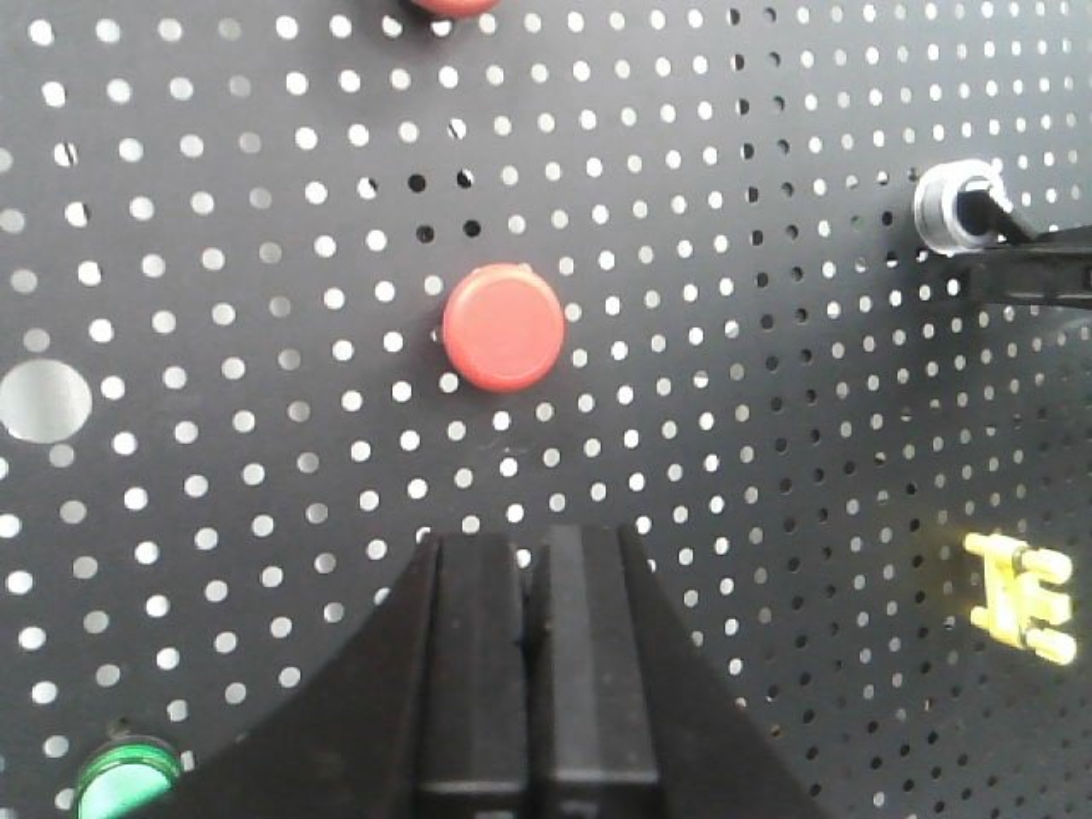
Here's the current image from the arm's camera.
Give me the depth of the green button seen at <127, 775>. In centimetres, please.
Around 23.1 centimetres
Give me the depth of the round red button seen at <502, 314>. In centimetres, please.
Around 25.5 centimetres
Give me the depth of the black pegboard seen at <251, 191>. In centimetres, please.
Around 24.5 centimetres
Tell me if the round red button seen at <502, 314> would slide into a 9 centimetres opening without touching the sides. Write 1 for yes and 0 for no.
1
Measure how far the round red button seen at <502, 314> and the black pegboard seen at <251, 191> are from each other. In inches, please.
Around 3.2 inches
